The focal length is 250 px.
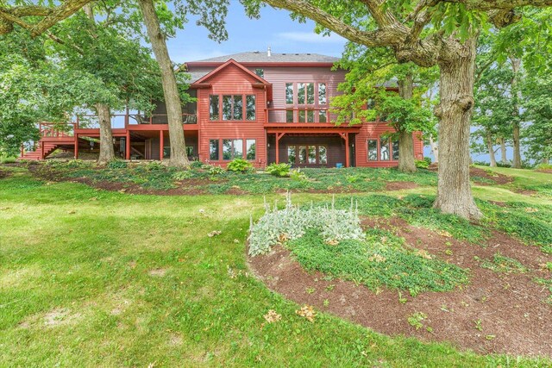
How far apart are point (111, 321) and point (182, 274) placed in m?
1.06

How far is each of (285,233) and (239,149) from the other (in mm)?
13866

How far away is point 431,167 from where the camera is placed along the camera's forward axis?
1739 centimetres

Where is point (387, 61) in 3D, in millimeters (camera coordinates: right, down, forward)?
(4147, -4548, 9445)

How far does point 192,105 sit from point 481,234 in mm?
19067

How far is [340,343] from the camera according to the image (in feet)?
7.88

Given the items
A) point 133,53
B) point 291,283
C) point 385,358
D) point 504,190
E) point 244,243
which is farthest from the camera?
point 133,53

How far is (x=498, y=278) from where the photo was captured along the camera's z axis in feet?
10.8

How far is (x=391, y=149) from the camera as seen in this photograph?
1889 centimetres

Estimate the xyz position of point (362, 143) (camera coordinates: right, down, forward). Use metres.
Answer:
(6.45, -3.02, 18.94)

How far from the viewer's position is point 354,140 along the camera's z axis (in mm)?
19438

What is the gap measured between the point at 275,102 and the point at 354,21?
29.2 feet

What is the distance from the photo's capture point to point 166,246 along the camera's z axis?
4613 millimetres

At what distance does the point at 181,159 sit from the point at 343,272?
10.2m

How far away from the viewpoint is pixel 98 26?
12.8m

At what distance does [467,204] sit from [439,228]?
46.5 inches

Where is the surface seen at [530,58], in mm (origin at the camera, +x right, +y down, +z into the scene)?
(4795, -2369, 4785)

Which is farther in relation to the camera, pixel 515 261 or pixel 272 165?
pixel 272 165

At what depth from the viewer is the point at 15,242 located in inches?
178

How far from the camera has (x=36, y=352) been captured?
7.43 ft

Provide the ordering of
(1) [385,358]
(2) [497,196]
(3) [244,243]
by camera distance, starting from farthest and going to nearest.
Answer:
(2) [497,196] > (3) [244,243] > (1) [385,358]

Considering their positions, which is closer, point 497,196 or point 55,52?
point 497,196
